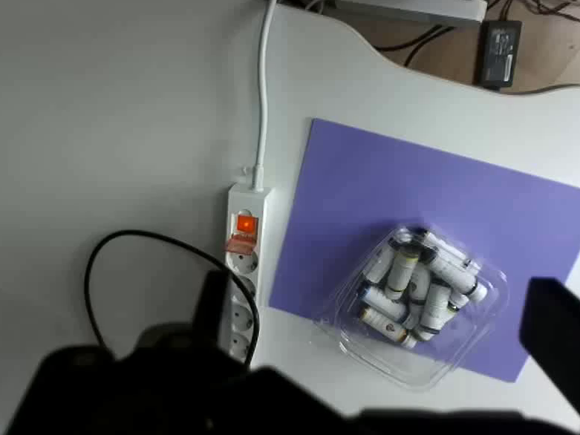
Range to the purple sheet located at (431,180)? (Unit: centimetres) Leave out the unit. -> 61.9
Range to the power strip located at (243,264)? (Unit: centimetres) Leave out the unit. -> 67.7
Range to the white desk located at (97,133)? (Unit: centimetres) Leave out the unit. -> 68.1
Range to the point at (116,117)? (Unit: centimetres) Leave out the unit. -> 66.8
